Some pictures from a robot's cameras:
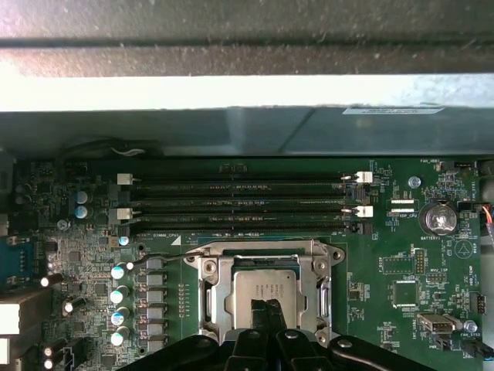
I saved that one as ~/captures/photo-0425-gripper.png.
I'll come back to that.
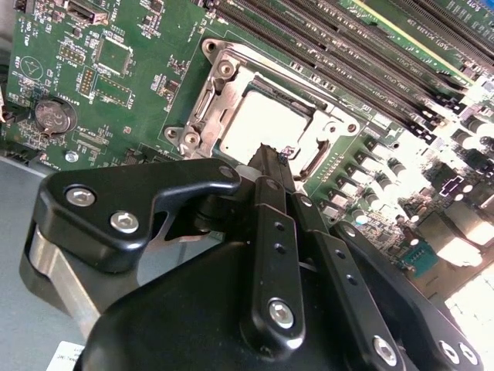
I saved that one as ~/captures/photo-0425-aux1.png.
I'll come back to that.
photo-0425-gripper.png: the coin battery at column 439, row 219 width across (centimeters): 2.3
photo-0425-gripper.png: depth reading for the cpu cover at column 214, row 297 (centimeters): 18.8
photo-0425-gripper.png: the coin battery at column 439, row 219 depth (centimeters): 19.3
